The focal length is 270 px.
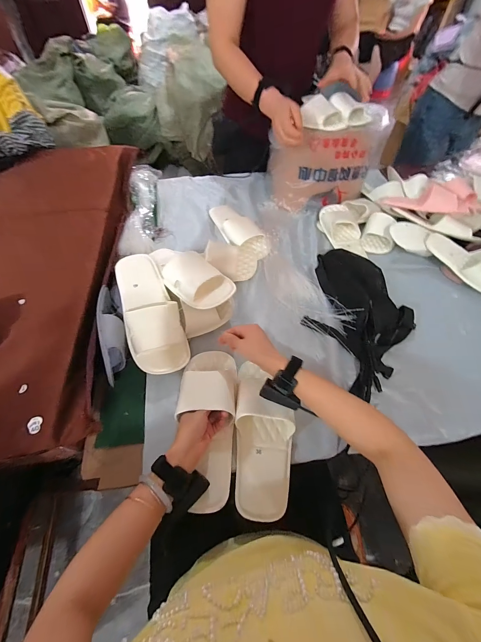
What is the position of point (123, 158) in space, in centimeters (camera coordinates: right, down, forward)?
(-40.4, -56.2, 92.0)

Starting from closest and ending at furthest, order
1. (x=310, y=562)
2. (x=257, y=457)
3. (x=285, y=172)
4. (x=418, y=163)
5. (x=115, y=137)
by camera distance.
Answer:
(x=310, y=562), (x=257, y=457), (x=285, y=172), (x=418, y=163), (x=115, y=137)

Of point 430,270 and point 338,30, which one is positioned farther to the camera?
point 338,30

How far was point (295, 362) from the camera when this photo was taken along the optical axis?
0.42 metres

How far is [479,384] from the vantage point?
0.60m

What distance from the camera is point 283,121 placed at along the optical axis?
65.6cm

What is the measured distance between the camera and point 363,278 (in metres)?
0.62

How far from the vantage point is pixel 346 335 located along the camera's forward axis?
0.60m

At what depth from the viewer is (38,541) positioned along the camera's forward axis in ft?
2.29

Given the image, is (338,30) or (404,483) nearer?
(404,483)

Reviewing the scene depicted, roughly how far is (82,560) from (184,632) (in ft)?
0.53

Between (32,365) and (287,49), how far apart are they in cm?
106.7

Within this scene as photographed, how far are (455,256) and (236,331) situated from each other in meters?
0.66

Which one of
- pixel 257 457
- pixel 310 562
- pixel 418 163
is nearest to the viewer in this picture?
pixel 310 562

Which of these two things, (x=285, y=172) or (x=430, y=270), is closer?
(x=430, y=270)

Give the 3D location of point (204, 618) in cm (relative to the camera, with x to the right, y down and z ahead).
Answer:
(-3.1, 25.8, 23.1)

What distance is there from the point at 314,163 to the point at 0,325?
0.85 meters

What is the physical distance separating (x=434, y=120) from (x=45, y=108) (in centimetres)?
173.3

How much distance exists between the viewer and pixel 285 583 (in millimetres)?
250

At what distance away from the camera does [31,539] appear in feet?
2.23

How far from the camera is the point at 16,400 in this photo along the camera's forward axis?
1.550 ft

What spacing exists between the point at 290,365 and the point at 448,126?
127.1cm

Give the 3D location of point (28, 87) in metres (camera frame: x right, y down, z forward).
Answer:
(-1.348, -1.481, 1.686)
